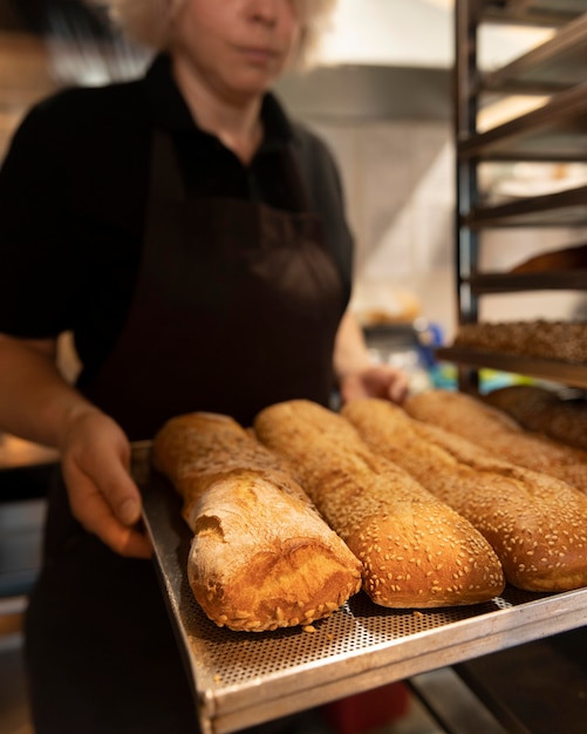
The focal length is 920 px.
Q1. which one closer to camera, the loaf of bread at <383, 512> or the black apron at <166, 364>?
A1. The loaf of bread, I think.

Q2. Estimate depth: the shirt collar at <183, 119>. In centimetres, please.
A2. Its depth is about 117.0 cm.

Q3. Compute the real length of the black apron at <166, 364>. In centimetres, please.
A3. Approximately 75.5 cm.

